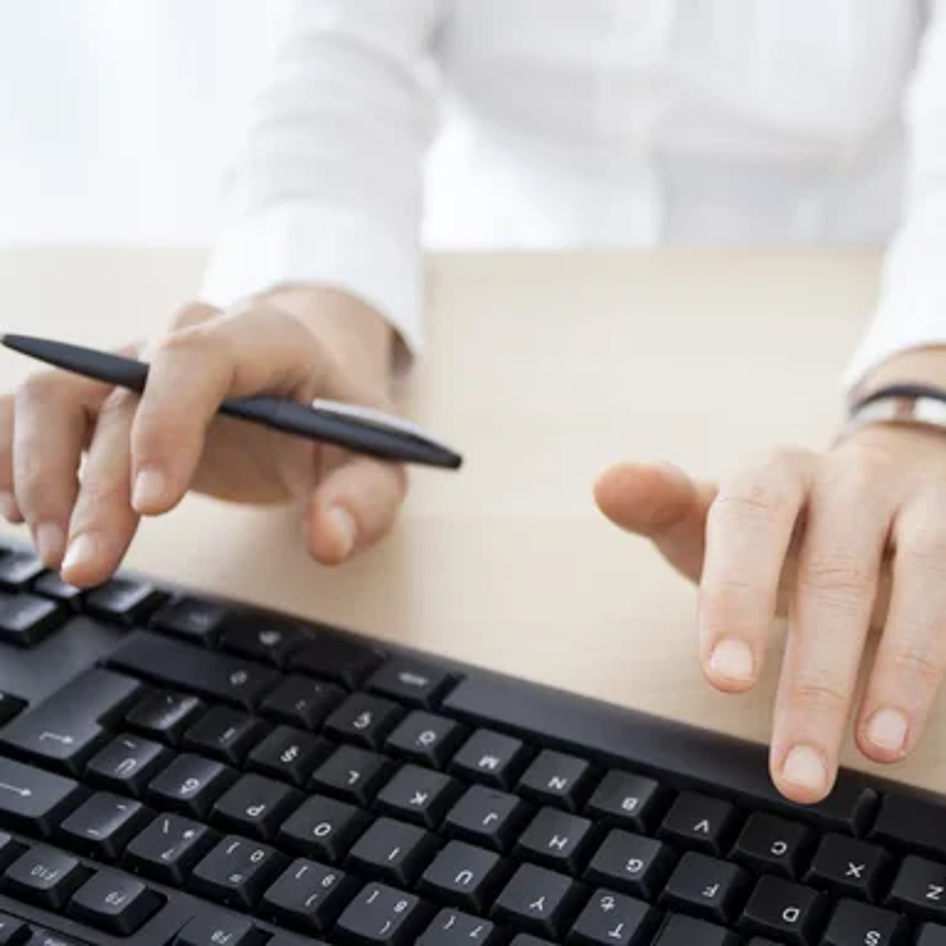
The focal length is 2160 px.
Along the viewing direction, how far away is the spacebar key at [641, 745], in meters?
0.554 m.
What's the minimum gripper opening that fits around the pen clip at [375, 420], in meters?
0.005 m.
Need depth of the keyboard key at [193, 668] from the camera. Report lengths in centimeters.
58.3 cm.
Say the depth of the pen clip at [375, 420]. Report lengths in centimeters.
66.6 cm.
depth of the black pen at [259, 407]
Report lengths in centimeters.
65.8 cm.
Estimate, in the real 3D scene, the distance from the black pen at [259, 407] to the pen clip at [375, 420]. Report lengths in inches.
1.4 in.
